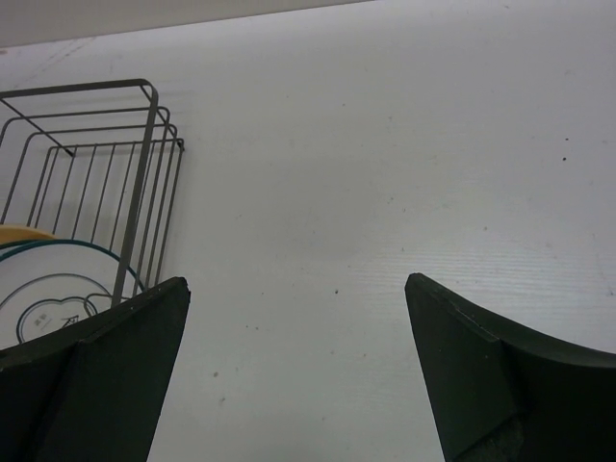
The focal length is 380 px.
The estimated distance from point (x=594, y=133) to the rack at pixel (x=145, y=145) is eighteen inches.
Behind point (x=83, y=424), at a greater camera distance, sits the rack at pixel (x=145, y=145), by twelve inches.
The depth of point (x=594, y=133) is sixteen inches.
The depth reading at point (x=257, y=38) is twenty-one inches.
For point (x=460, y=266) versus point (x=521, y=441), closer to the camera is point (x=521, y=441).
